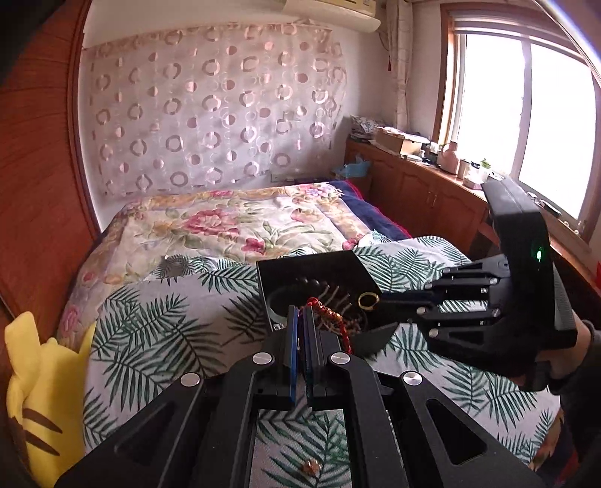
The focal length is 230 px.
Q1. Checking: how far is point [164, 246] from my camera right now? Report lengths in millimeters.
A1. 840 mm

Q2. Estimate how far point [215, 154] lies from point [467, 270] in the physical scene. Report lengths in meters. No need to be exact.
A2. 2.00 m

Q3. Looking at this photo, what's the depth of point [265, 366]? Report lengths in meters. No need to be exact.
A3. 0.07 m

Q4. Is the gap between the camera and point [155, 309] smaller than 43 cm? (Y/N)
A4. Y

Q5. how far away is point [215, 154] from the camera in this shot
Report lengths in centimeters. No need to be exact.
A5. 174 cm

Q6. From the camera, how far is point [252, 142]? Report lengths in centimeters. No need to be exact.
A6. 180 cm

